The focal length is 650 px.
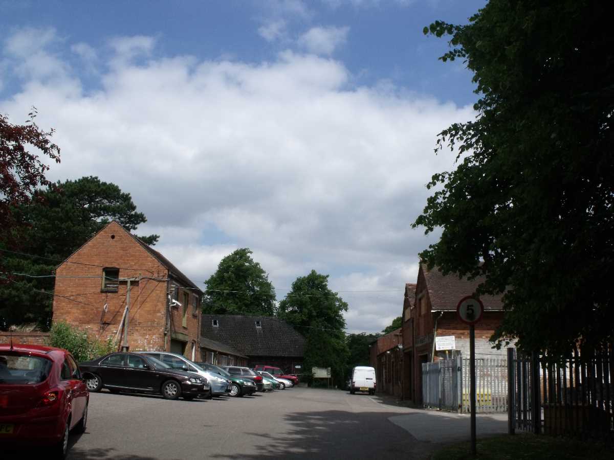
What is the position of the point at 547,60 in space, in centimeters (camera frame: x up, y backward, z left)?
(257, -979, -363)

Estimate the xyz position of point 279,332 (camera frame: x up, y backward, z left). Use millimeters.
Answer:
(-11757, -73812, 3122)

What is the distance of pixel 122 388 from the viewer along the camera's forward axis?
22.8 m

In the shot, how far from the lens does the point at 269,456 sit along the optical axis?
10172 millimetres

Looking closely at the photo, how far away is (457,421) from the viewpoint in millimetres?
18297

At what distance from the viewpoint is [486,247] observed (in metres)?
14.1

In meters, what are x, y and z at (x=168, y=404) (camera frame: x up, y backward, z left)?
(-5.40, -20.08, 4.29)

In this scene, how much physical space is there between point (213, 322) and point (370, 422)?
2225 inches

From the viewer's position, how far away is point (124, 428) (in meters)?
12.8

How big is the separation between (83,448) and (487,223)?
779cm

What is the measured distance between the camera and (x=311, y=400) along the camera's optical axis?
31.1 m

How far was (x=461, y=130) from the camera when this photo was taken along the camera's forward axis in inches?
571

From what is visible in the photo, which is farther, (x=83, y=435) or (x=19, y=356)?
(x=83, y=435)

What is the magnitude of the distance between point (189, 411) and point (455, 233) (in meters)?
8.78

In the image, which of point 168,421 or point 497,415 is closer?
point 168,421

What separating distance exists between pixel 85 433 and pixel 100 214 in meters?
44.4

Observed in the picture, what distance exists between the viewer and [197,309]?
148 ft

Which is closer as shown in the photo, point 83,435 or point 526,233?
point 526,233

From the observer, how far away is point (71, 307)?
36.9 m

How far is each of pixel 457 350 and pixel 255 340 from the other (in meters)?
46.1

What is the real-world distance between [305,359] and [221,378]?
4562 centimetres

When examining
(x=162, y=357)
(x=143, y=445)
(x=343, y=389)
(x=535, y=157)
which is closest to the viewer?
(x=535, y=157)

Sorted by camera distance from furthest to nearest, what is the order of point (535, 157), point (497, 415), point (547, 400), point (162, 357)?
point (162, 357)
point (497, 415)
point (547, 400)
point (535, 157)
